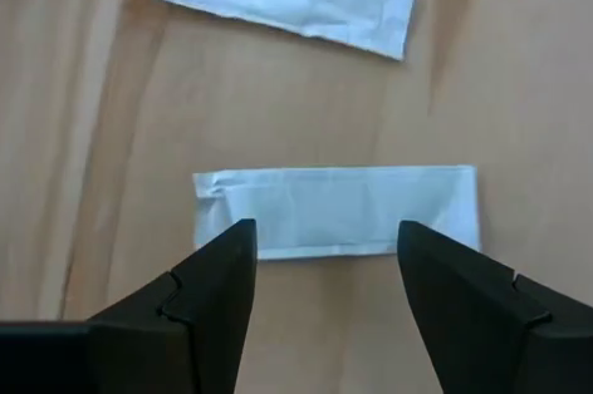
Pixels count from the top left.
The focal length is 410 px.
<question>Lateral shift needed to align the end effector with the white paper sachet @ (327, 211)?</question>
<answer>0.2 cm right</answer>
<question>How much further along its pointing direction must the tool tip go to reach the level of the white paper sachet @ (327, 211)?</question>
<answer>2.1 cm</answer>
